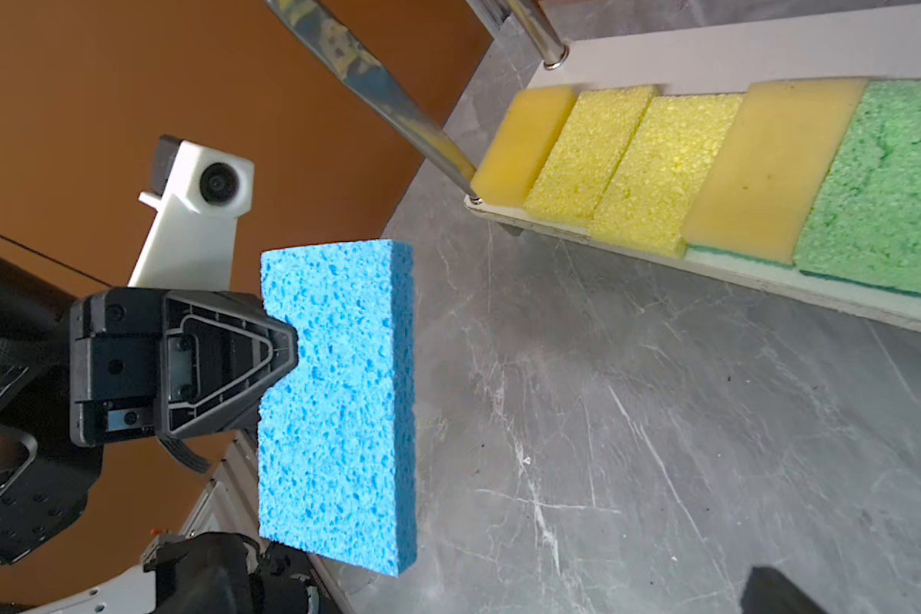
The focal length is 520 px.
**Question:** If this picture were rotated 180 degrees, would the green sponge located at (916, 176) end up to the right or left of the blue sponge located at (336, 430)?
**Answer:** left

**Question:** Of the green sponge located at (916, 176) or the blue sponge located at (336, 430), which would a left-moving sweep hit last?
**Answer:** the blue sponge

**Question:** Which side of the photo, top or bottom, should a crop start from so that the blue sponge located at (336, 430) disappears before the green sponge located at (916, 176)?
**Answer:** bottom

